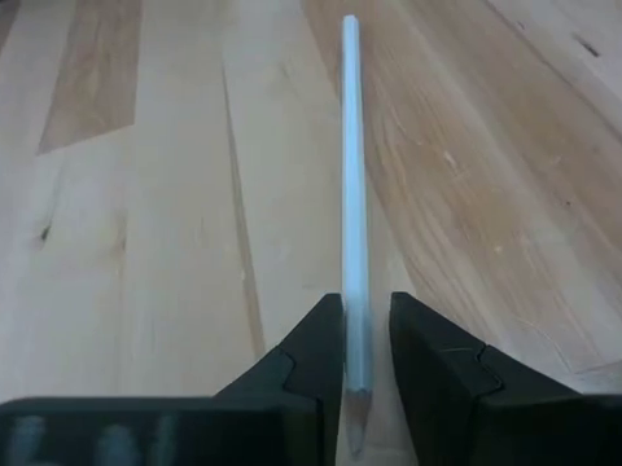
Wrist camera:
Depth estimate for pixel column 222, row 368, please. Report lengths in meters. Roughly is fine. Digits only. 0.12
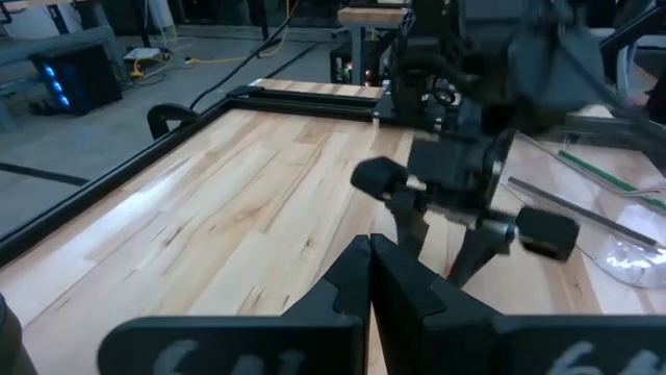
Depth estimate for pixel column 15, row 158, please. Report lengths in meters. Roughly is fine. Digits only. 2.24
